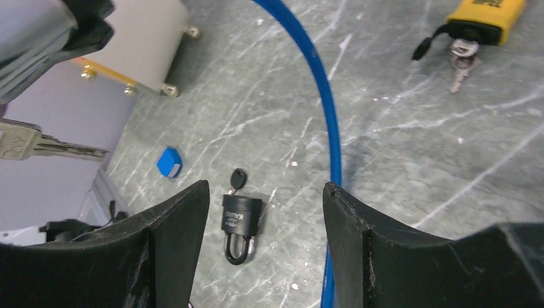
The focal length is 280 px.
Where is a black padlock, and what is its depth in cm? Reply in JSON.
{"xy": [242, 208], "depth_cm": 35.2}
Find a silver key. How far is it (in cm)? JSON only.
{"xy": [463, 64], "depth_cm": 25.9}
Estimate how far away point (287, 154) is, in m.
0.362
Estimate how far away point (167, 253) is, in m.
0.091
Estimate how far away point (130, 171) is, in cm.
61.7
